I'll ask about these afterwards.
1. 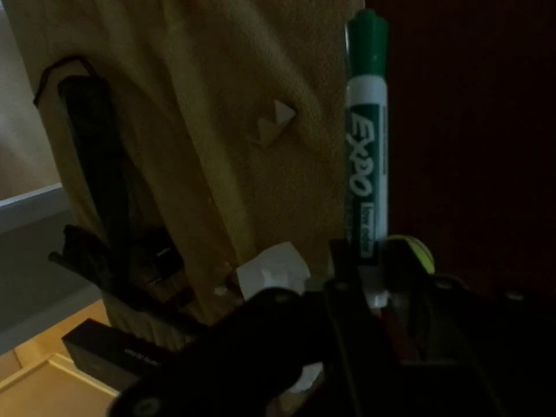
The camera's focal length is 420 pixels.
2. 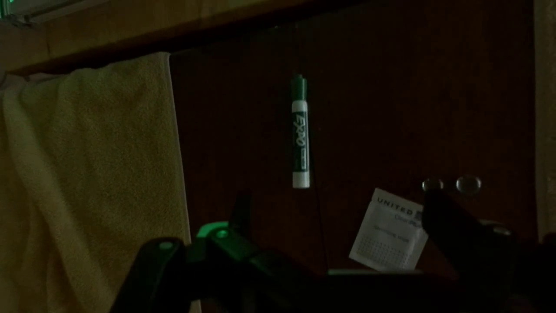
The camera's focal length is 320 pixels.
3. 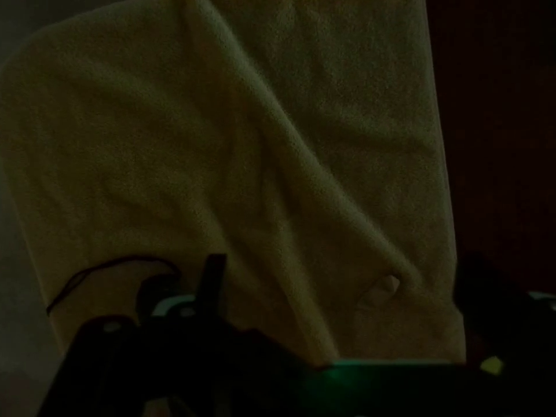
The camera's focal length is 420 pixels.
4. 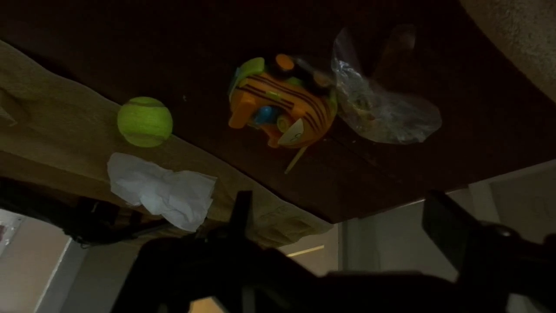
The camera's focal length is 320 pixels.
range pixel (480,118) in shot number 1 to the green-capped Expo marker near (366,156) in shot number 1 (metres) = 0.24
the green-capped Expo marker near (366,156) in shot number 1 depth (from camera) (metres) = 0.17
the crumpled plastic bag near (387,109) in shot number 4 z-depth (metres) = 0.32
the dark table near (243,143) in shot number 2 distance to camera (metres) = 0.38
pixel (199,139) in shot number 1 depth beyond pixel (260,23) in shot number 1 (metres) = 0.08
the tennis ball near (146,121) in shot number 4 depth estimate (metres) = 0.37
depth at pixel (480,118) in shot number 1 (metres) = 0.35
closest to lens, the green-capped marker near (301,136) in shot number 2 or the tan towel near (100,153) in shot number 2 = green-capped marker
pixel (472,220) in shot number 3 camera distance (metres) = 0.56
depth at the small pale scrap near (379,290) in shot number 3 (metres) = 0.57
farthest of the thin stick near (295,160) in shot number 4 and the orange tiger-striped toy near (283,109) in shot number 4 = thin stick
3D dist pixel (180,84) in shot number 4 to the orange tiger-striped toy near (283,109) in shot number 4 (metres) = 0.14
